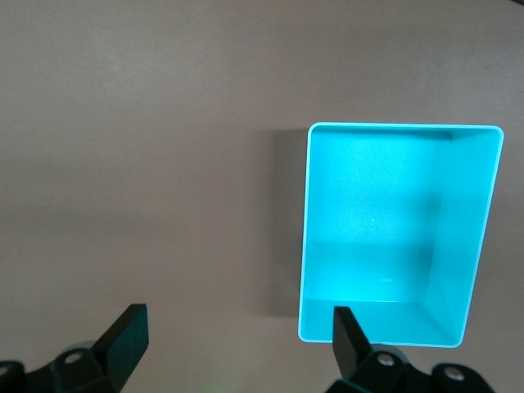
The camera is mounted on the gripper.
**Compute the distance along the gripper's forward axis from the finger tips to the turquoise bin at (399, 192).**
34.5 centimetres

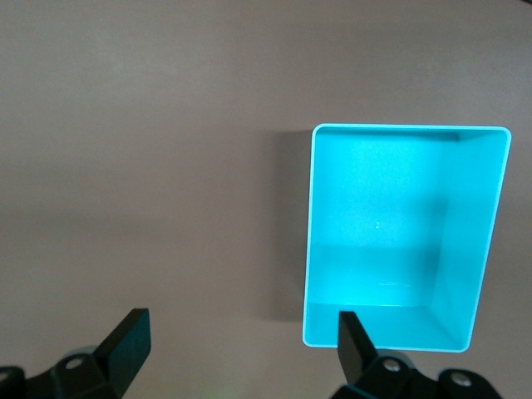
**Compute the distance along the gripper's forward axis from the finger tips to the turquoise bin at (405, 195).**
34.5 centimetres

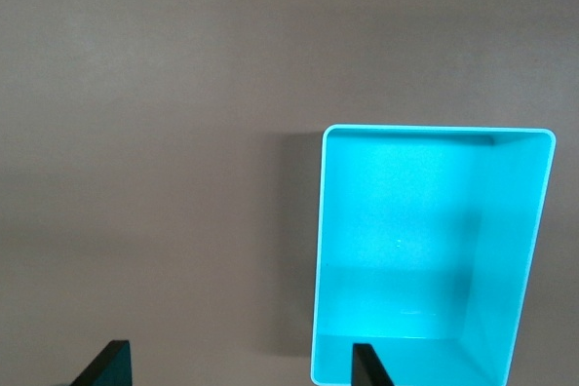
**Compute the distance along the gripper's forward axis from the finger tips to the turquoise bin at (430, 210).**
34.6 centimetres

